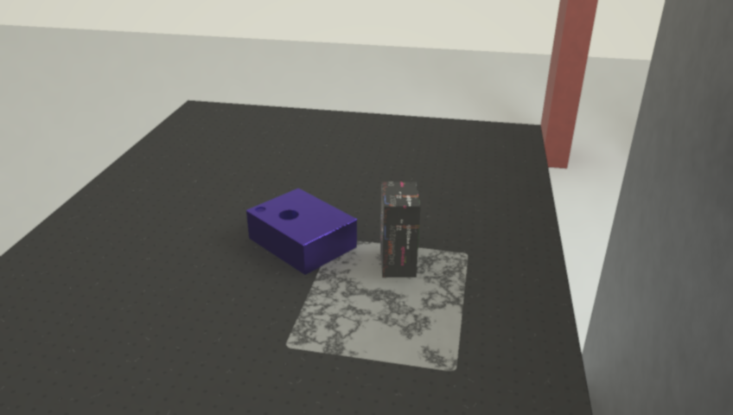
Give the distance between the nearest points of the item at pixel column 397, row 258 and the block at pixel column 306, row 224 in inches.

1.6 inches

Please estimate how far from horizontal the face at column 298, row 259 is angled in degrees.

90 deg

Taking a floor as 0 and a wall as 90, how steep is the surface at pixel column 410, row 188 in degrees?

0 deg

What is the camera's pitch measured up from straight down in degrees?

60 deg

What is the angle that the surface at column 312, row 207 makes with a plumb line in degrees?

90 deg

